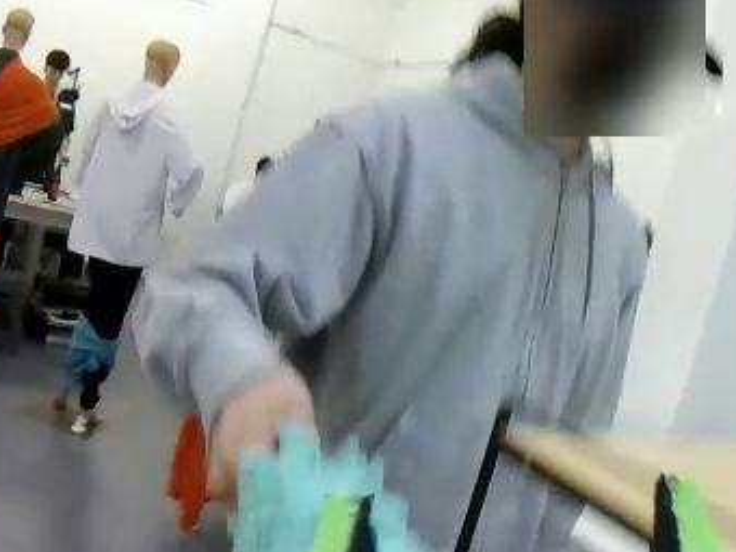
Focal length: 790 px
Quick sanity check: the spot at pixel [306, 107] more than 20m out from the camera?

no

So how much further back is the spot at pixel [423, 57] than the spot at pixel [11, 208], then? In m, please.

approx. 2.45m

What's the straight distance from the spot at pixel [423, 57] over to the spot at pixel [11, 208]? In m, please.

approx. 3.88m

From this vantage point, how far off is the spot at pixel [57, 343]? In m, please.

approx. 5.01m

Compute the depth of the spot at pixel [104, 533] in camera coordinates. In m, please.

approx. 2.83m

